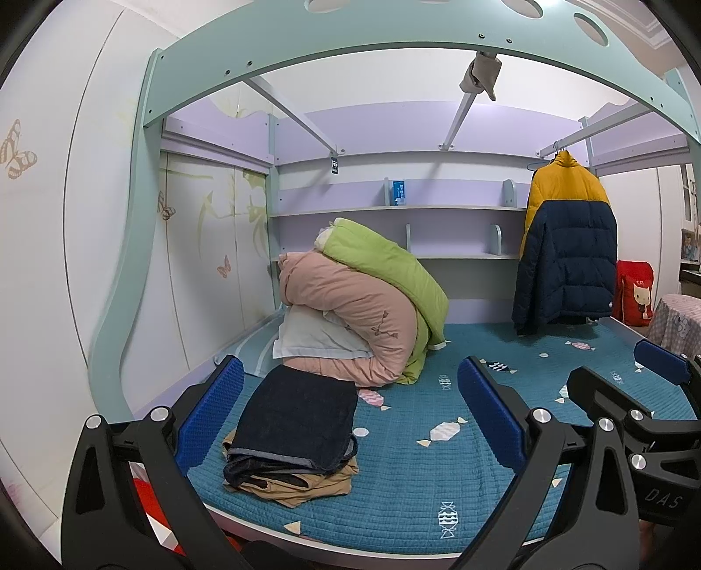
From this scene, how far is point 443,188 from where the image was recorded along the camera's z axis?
48.26 inches

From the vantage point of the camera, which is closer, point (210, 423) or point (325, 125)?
point (210, 423)

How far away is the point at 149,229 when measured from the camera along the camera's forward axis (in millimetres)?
613

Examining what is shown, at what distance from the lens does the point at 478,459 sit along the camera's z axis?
487 millimetres

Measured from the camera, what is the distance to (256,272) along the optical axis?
1274 millimetres

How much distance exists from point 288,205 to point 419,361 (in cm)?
103.9

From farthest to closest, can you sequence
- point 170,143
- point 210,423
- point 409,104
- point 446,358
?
point 409,104
point 446,358
point 170,143
point 210,423

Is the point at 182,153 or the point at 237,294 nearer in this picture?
the point at 182,153

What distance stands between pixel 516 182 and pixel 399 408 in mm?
1214

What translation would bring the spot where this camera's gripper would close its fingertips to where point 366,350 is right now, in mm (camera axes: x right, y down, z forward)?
(54, 191, 743)

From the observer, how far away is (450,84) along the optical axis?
108.5cm

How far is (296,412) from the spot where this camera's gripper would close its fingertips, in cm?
50.1

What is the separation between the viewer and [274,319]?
1.30 meters

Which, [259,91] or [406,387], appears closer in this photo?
[259,91]

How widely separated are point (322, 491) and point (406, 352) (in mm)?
518

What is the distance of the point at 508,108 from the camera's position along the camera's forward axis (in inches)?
40.38

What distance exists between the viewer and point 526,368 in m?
0.84

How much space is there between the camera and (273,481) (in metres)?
0.40

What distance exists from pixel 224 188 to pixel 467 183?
44.79 inches

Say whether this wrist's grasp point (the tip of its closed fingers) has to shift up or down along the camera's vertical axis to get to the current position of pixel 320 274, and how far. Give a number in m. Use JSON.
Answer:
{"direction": "up", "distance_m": 0.062}

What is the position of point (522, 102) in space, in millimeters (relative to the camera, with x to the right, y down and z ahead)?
(948, -991, 1005)

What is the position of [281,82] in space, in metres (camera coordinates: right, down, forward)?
(-0.413, -1.209, 1.257)

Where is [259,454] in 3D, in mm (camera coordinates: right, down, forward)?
(-173, 327, 413)

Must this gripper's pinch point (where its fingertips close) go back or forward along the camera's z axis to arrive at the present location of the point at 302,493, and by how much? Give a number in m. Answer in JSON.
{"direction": "forward", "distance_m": 0.275}

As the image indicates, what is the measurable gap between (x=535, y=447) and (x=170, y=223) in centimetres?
96.7

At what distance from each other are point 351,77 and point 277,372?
4.870 feet

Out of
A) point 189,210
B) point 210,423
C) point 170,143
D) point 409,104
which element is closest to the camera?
point 210,423
